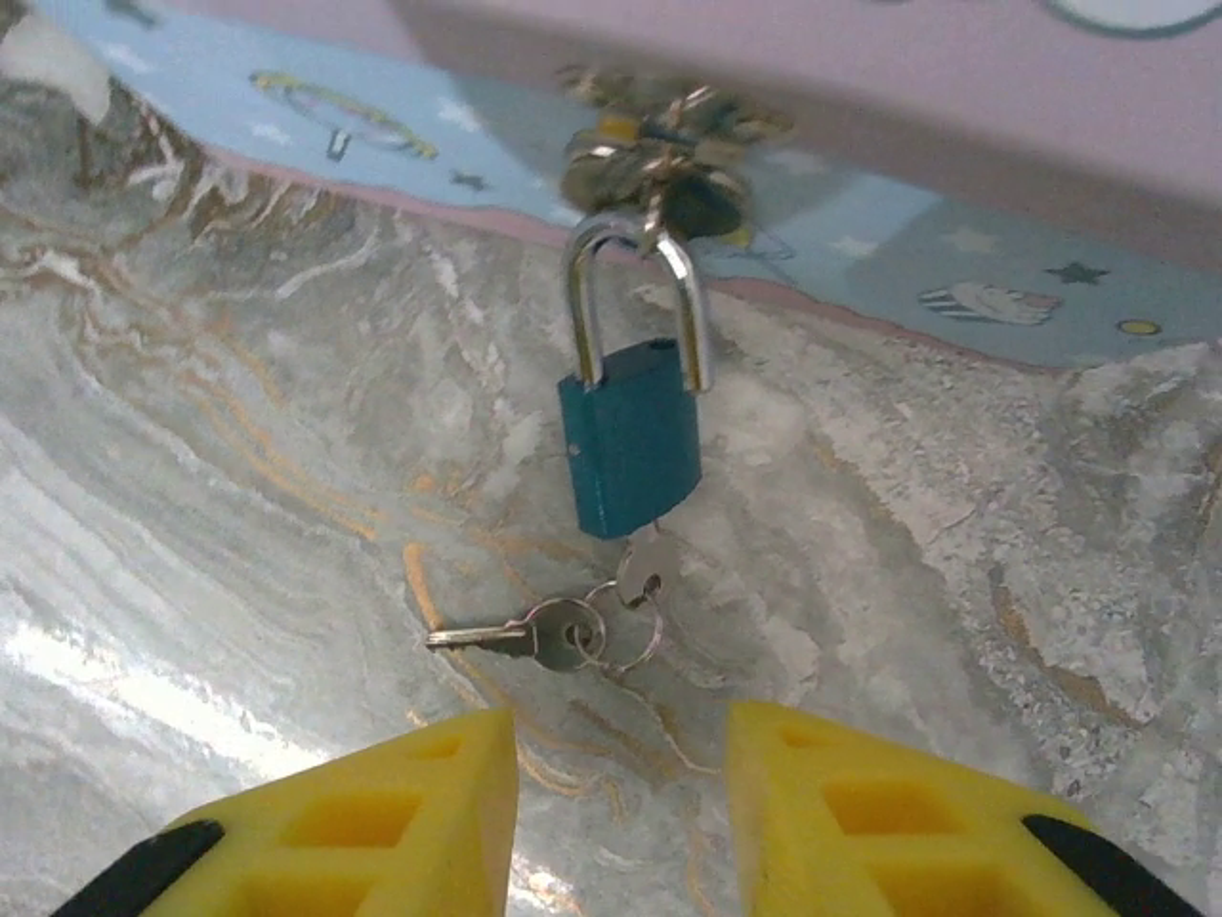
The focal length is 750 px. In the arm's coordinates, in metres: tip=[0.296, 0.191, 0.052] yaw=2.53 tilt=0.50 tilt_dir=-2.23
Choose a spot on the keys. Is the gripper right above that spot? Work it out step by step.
Keys: pixel (545, 631)
Where the gripper would land: (615, 672)
Offset right in the image ~ -0.012 m
Offset up in the image ~ 0.008 m
Image right, in the arm's axes = (cos(yaw), sin(yaw)) = (cos(2.53), sin(2.53)) = (-0.819, 0.574)
Image up, in the arm's axes = (-sin(yaw), cos(yaw)) = (-0.574, -0.819)
Move = offset right * image right + offset up * image up = -0.012 * (-0.819, 0.574) + 0.008 * (-0.574, -0.819) = (0.005, -0.013) m
New position = tip + move = (0.296, 0.191) + (0.005, -0.013) = (0.301, 0.178) m
Length of the move = sqrt(0.005**2 + (-0.013)**2) = 0.014 m
Lined up (within 0.02 m)? 0.014 < 0.02, so yes
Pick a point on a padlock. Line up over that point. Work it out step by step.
Padlock: pixel (632, 451)
Where the gripper would land: (615, 672)
Offset right in the image ~ 0.003 m
Offset up in the image ~ 0.038 m
Image right, in the arm's axes = (cos(yaw), sin(yaw)) = (cos(2.53), sin(2.53)) = (-0.819, 0.574)
Image up, in the arm's axes = (-sin(yaw), cos(yaw)) = (-0.574, -0.819)
Move = offset right * image right + offset up * image up = 0.003 * (-0.819, 0.574) + 0.038 * (-0.574, -0.819) = (-0.024, -0.029) m
New position = tip + move = (0.296, 0.191) + (-0.024, -0.029) = (0.272, 0.162) m
Length of the move = sqrt((-0.024)**2 + (-0.029)**2) = 0.038 m
Lined up to begin with (within 0.02 m)? 0.038 >= 0.02, so no
